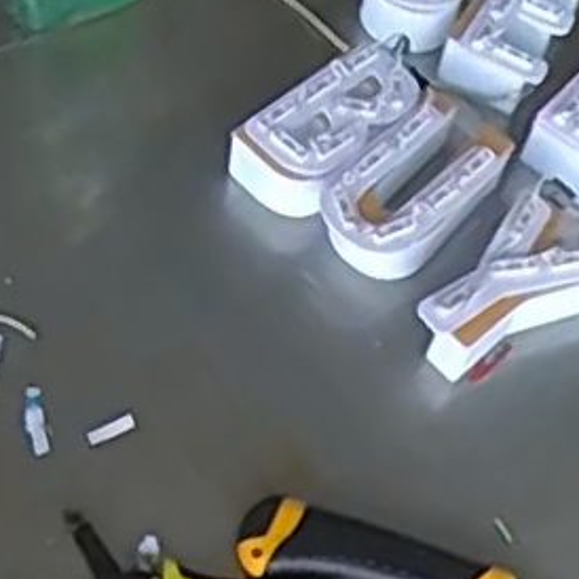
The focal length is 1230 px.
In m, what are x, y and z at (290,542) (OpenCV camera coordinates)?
(0.000, 0.125, 0.635)

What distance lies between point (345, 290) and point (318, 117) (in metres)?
0.105

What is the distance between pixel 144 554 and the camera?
2.090 ft

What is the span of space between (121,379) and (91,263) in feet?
0.250

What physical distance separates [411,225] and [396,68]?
4.38 inches

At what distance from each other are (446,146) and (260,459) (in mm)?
249

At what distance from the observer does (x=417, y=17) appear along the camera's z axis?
0.793 meters

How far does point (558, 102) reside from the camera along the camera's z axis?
0.752 metres

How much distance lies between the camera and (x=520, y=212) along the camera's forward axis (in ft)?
2.330

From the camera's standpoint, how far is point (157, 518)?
64.7cm

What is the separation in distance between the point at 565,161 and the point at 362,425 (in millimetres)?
207

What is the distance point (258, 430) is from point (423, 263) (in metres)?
0.151

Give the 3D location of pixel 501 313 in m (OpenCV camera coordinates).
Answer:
(0.115, 0.012, 0.681)

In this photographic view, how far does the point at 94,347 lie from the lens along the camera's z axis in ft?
2.268

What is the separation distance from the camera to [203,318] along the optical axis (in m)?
0.712

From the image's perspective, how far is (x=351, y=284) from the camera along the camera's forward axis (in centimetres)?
74.4

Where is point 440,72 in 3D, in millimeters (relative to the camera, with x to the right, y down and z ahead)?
(100, -142, 806)

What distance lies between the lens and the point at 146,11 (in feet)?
2.651
